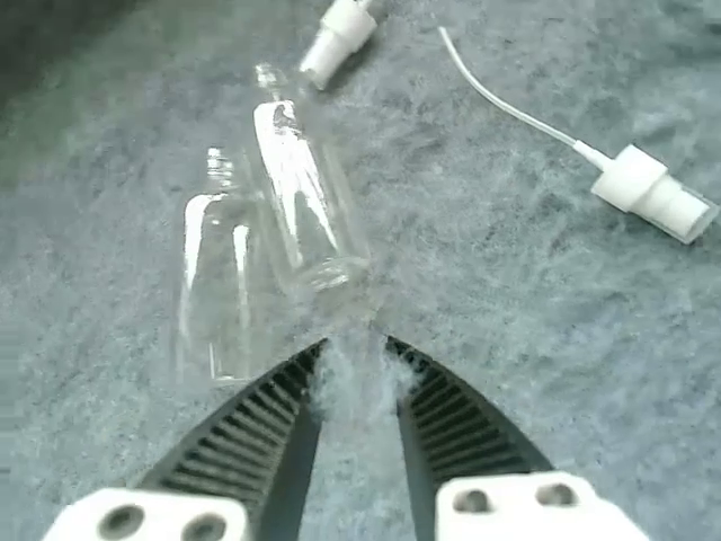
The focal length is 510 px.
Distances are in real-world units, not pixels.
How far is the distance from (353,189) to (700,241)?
143 millimetres

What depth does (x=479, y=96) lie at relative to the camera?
22.7cm

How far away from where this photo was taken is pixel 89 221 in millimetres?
284

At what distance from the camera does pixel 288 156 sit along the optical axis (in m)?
0.25

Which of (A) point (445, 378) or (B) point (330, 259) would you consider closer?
(A) point (445, 378)

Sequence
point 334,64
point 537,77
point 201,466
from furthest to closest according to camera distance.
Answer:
point 334,64, point 537,77, point 201,466

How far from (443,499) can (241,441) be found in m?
0.04

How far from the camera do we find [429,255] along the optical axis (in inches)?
8.79

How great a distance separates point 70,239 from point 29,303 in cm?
4.4

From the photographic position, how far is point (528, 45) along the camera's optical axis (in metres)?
0.22

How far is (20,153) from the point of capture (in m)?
0.31

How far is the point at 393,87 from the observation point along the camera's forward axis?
0.788 ft

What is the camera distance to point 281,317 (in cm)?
24.0

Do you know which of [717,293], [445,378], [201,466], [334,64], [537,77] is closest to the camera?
[201,466]

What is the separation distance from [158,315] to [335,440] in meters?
0.11

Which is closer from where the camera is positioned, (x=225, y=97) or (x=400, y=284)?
(x=400, y=284)

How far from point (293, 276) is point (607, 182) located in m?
0.14

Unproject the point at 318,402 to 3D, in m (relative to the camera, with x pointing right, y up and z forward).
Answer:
(-0.010, -0.031, 0.119)

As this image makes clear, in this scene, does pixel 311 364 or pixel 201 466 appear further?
pixel 311 364

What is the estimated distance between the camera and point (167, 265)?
26.4 cm

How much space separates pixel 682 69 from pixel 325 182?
0.16 metres

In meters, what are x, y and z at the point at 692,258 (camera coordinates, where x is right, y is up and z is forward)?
(0.126, 0.005, 0.194)

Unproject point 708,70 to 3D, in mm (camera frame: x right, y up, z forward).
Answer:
(138, 79, 201)
